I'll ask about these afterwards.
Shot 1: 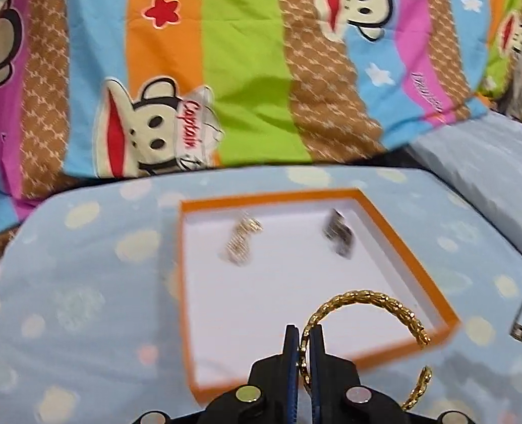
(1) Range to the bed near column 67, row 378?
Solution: approx. 7.2 in
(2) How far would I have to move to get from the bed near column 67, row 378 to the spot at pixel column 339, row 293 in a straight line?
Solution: approx. 9.8 in
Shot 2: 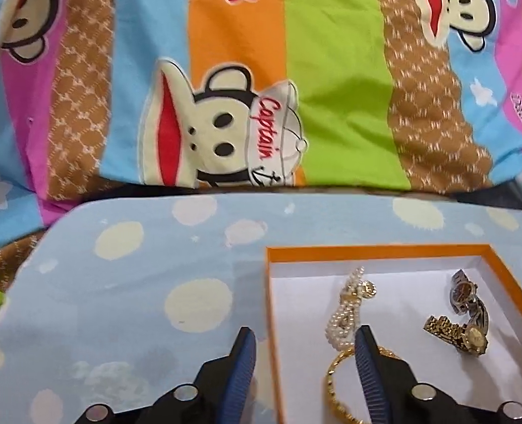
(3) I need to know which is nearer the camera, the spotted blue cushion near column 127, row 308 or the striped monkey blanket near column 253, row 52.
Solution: the spotted blue cushion
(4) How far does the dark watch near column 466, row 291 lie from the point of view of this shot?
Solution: approx. 8.1 in
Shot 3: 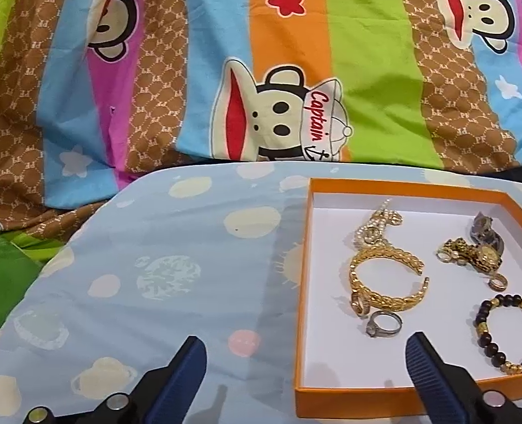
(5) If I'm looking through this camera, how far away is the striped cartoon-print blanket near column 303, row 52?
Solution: approx. 17.8 in
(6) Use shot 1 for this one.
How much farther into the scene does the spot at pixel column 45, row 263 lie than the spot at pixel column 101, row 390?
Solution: approx. 4.0 in
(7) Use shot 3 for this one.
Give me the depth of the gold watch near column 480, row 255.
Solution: approx. 7.7 in
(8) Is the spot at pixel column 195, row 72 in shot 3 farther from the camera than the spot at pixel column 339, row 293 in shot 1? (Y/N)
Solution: Y
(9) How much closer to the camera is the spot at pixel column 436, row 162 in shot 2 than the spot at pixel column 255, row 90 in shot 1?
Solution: 4.6 in
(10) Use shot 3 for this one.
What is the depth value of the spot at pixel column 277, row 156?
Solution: approx. 17.7 in
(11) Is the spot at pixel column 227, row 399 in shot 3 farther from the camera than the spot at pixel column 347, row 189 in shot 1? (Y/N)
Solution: N
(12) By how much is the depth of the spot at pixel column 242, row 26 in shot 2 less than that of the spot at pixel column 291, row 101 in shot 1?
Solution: 6.8 in
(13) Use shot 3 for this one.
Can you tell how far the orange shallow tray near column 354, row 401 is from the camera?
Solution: approx. 4.3 in
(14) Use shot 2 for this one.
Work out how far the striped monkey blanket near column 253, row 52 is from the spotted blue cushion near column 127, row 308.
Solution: approx. 13.2 in
